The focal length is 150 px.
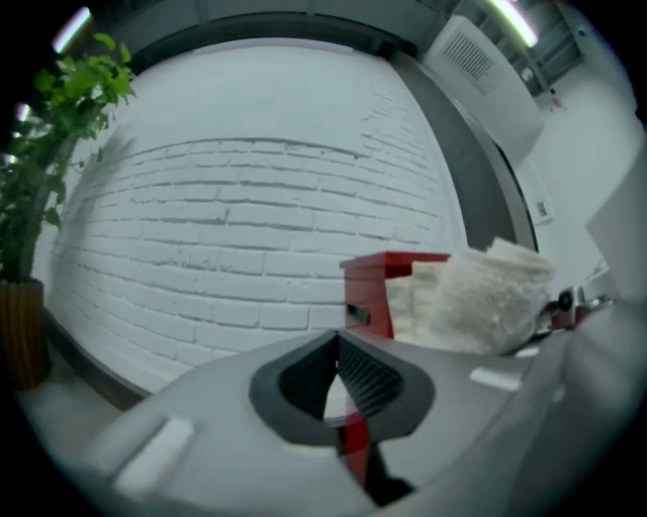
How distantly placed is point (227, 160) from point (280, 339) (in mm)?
547

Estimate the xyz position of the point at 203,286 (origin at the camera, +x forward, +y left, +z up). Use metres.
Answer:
(0.314, 0.308, -0.073)

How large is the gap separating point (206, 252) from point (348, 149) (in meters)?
0.552

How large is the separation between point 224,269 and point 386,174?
0.598 m

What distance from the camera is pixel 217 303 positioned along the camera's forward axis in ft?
1.036

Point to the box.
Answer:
[376,294]

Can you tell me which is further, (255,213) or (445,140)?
(445,140)

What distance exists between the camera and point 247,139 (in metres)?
0.401

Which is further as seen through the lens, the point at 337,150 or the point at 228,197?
the point at 337,150

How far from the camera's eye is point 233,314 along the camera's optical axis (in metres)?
0.320

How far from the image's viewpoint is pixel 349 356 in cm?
9.1

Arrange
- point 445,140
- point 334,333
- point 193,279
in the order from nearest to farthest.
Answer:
point 334,333
point 193,279
point 445,140

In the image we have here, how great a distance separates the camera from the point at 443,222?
1.712 feet

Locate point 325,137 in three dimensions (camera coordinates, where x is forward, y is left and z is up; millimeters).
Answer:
(462, 10, 427)

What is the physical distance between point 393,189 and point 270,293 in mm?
516

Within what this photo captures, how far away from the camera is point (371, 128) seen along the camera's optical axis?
1.740ft

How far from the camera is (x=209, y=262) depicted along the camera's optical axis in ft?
1.073

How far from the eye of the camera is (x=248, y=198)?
37.6 centimetres

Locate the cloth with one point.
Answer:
[475, 298]
